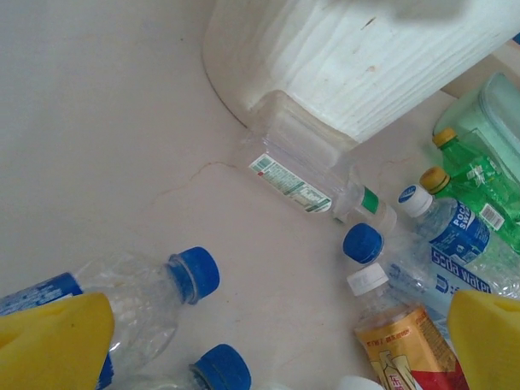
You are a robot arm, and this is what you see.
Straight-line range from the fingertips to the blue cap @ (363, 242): 20.4 centimeters.
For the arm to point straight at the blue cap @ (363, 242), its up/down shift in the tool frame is 9.5 centimeters down.
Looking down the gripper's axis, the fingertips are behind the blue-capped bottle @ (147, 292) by 5.4 centimeters.
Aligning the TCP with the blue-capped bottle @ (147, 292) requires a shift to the left.
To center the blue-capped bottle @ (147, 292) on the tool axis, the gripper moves 6.4 centimeters left and 4.6 centimeters down.
